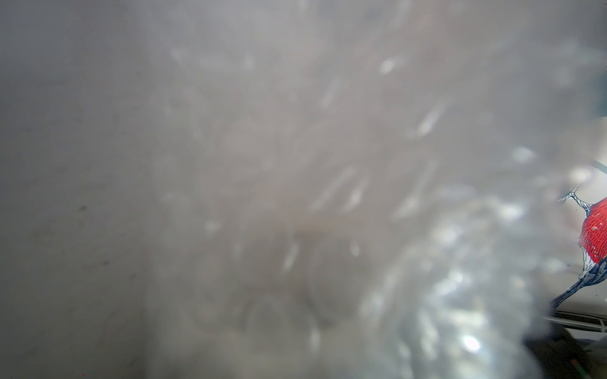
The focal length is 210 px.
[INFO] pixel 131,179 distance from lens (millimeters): 67
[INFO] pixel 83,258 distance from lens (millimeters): 56
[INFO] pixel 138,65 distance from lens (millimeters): 69
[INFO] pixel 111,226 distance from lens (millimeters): 62
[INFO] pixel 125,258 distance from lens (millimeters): 65
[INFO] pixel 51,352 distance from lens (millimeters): 51
